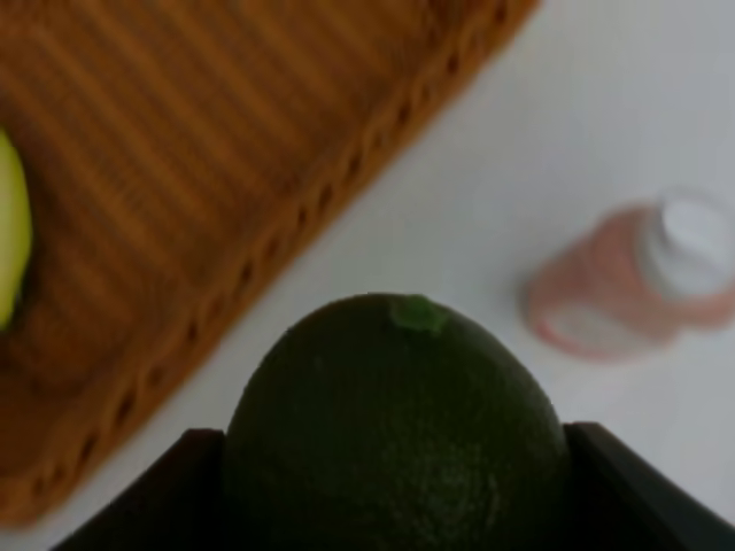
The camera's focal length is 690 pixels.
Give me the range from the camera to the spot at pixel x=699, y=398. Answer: about 293 mm
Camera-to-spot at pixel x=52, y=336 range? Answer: about 278 mm
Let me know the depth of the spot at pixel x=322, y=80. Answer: about 310 mm
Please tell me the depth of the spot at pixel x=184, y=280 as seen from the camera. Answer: about 287 mm
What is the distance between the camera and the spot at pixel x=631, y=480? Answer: about 90 mm
